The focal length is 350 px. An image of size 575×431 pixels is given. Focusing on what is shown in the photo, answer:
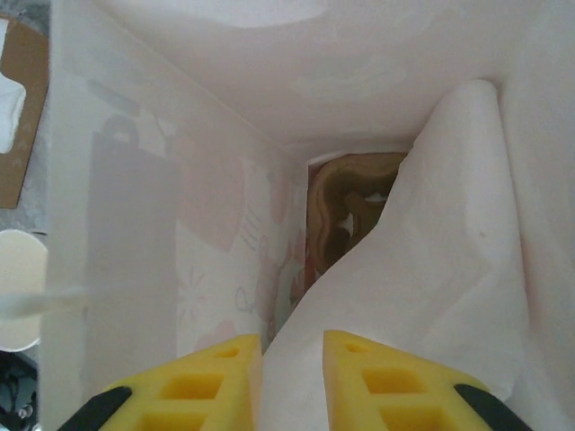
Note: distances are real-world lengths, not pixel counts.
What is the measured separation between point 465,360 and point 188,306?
0.317 feet

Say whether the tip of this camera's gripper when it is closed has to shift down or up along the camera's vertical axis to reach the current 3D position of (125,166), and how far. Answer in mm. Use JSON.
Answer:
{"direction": "up", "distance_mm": 49}

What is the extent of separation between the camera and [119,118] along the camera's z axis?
0.301 feet

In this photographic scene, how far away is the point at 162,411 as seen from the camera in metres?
0.058

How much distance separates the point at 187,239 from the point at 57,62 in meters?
0.067

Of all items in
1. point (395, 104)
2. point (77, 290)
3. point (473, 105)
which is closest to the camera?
point (77, 290)

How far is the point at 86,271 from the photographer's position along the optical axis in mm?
85

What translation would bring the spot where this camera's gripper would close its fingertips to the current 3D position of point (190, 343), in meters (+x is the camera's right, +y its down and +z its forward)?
(-0.037, 0.012, 0.036)

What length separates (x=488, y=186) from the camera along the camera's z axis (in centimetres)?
12.0

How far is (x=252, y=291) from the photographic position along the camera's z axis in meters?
0.183

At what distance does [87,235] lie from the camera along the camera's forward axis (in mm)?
85

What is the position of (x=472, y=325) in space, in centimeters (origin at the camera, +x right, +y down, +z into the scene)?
(6.0, 3.6, 11.4)

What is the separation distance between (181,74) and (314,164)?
160 mm

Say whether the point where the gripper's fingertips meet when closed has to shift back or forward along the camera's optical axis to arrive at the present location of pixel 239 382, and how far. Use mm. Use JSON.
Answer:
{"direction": "back", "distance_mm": 28}

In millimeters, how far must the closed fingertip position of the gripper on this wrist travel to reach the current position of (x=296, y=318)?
91

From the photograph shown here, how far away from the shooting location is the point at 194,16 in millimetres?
87

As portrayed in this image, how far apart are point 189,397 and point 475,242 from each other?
9.9 centimetres

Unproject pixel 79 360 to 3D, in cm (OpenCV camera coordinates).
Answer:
(-5.0, 3.5, 8.3)

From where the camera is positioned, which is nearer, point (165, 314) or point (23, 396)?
point (165, 314)

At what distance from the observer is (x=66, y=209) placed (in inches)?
3.12

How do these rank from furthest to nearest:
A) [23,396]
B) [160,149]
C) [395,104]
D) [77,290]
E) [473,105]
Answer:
[23,396], [395,104], [473,105], [160,149], [77,290]

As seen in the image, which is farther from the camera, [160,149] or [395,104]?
[395,104]

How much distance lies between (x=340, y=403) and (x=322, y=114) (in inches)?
5.06

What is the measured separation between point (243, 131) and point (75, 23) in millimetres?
90

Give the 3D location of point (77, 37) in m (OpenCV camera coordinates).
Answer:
(-0.048, -0.040, 0.078)

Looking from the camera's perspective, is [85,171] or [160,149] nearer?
[85,171]

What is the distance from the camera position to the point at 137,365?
0.101 meters
